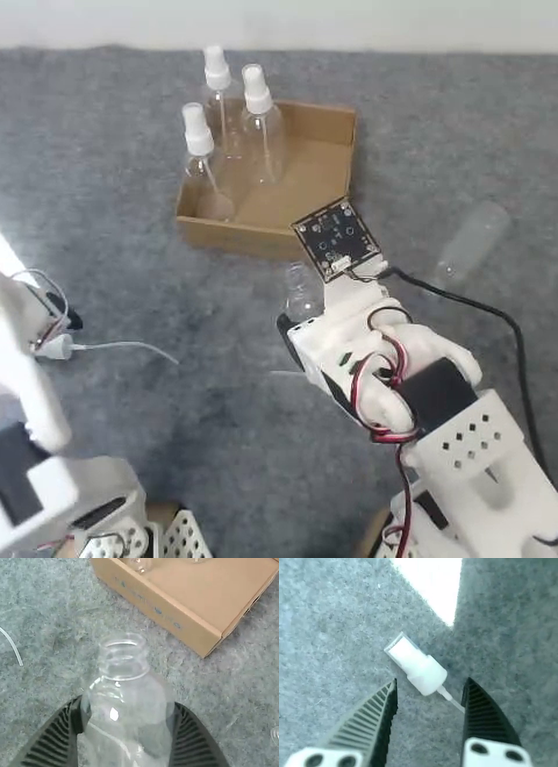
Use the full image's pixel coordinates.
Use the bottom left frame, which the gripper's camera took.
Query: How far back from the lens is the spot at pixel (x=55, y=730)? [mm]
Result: Around 103 mm
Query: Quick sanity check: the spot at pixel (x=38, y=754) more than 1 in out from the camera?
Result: Yes
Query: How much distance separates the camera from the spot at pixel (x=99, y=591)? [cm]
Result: Around 29 cm
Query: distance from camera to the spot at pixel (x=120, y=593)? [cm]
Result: Around 28 cm
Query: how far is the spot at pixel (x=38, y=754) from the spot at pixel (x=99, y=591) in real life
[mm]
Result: Around 235 mm
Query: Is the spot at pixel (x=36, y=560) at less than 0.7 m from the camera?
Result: Yes
